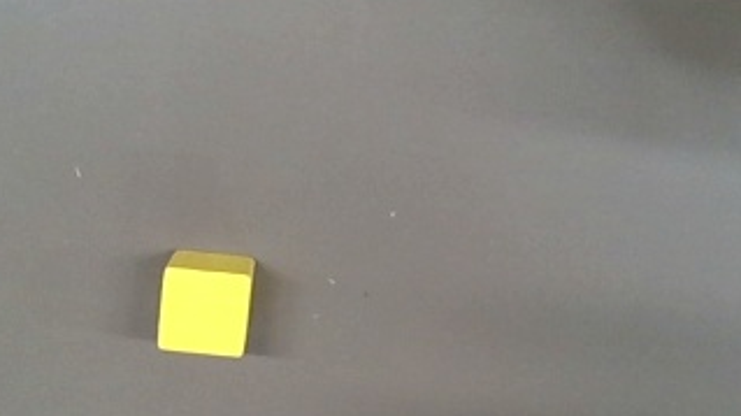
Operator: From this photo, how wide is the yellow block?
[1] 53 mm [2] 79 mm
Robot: [1] 53 mm
